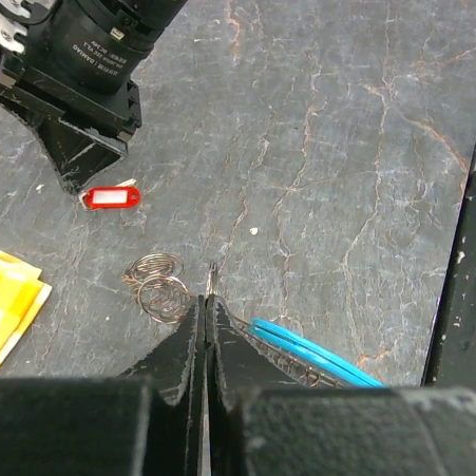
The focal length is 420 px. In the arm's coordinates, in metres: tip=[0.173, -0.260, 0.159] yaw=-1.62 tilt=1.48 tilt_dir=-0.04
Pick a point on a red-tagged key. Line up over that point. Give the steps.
Red-tagged key: at (101, 197)
Spot straight below the gripper: (226, 408)
Error right in the image: about -0.105 m
Error up in the image: about 0.178 m
Image right, in the arm's axes = (cos(yaw), sin(yaw)) = (cos(-1.62), sin(-1.62)) = (-0.049, -0.999)
Image up, in the arm's axes = (-sin(yaw), cos(yaw)) = (0.999, -0.049)
Move = error right * image right + error up * image up = -0.105 * (-0.049, -0.999) + 0.178 * (0.999, -0.049) = (0.183, 0.096) m
Goal = tip + move = (0.173, -0.260) + (0.183, 0.096) = (0.356, -0.164) m
Length of the move = sqrt(0.183^2 + 0.096^2) = 0.207 m
Already lined up (within 0.02 m)? 0.207 >= 0.02, so no
